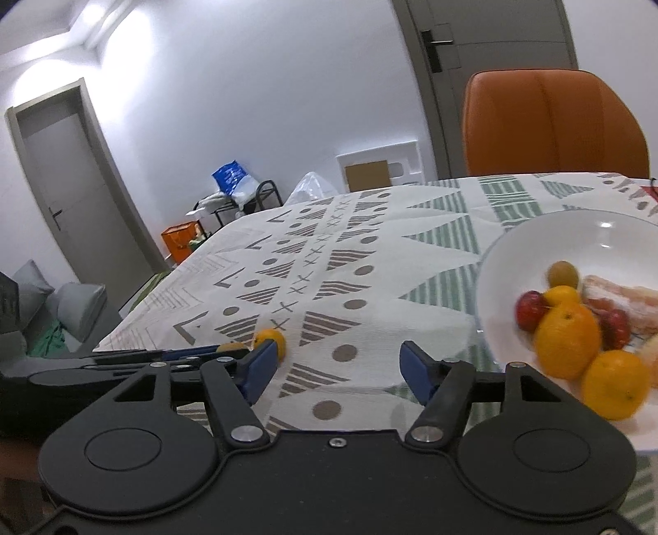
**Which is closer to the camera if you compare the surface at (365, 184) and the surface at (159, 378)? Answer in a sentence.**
The surface at (159, 378) is closer to the camera.

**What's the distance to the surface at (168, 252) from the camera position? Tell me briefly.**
Around 2.54 metres.

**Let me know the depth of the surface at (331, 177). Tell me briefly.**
Maybe 1.75 metres.

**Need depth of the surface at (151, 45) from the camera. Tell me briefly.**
1.44 metres.

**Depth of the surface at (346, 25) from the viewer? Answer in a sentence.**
It's 1.19 metres away.

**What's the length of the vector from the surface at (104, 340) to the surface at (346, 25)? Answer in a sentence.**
I'd say 1.64 metres.

